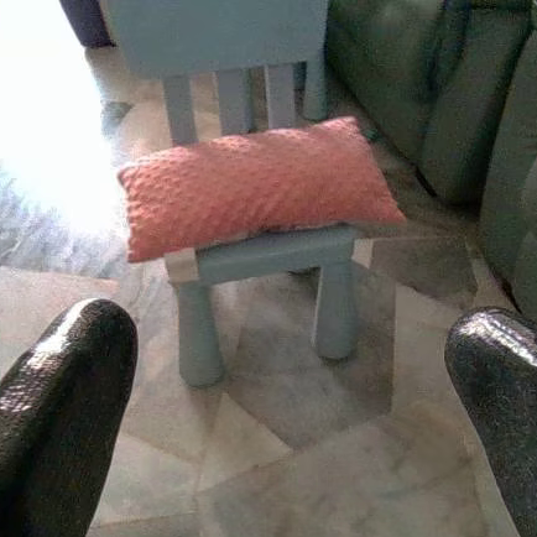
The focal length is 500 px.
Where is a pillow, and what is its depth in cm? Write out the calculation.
Position in the image: (199, 194)
Edges: (127, 207), (378, 169)
Span in the image = √((378 − 127)² + (207 − 169)²) = 254 px
Real span ≈ 39.8 cm
Depth = focal length × real span / span in the image = 500 × 39.8 / 254 = 78.3 cm
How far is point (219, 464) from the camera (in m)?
0.85
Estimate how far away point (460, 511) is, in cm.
79.0
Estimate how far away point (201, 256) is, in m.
0.75
